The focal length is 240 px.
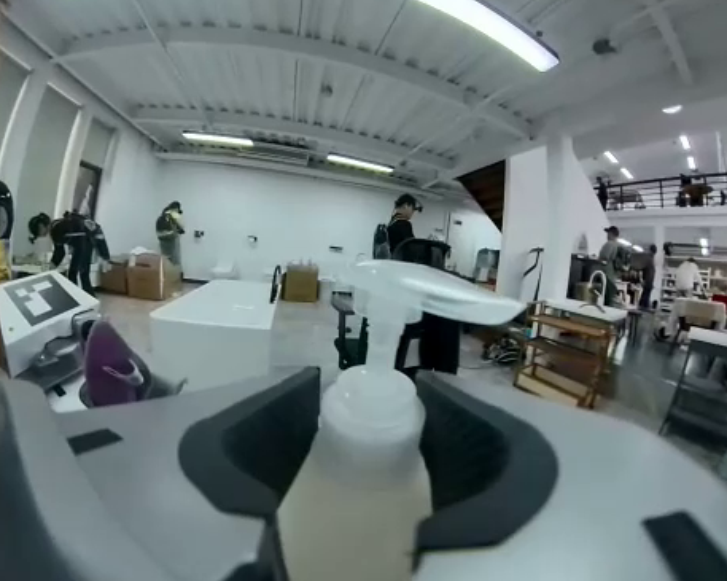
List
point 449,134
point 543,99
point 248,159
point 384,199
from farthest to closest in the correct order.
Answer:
point 384,199 > point 248,159 > point 449,134 > point 543,99

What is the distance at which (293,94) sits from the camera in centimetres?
235.9

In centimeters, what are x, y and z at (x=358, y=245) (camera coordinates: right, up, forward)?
(-10.9, 100.8, 537.9)

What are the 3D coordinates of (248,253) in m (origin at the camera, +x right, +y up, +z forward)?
(-2.473, 0.742, 4.853)

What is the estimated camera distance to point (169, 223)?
12.735 feet

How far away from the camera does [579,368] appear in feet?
5.887

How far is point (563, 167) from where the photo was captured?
193.9cm

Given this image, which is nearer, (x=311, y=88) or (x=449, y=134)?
(x=311, y=88)

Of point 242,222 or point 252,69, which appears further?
point 242,222

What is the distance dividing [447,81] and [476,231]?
4.401 meters

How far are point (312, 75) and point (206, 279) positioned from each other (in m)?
4.549

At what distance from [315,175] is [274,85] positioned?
2.526 m

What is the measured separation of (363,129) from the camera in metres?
3.199

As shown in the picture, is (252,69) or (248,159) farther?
(248,159)

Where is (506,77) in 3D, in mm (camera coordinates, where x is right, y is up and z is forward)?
(1437, 2056, 1592)

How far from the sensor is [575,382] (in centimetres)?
167.7

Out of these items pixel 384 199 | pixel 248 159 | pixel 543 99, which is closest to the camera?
pixel 543 99

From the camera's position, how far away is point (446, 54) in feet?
4.903

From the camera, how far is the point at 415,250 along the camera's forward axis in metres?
1.157

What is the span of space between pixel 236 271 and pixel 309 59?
4.349 metres

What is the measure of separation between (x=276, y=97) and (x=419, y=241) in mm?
2949

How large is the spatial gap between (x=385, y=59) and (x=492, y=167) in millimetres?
2710

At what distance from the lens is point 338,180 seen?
15.879ft
